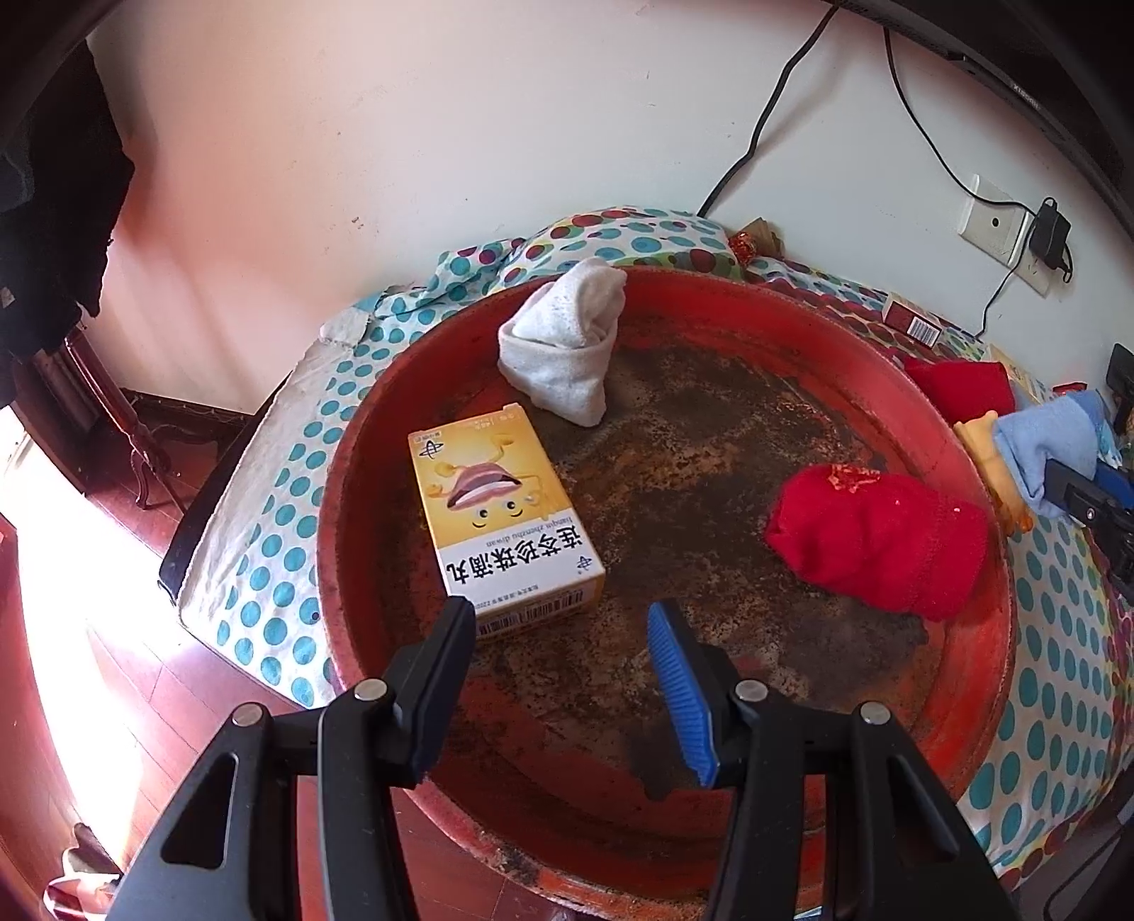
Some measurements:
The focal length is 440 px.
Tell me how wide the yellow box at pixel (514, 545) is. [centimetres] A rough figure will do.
5 centimetres
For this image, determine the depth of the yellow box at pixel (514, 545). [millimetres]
143 millimetres
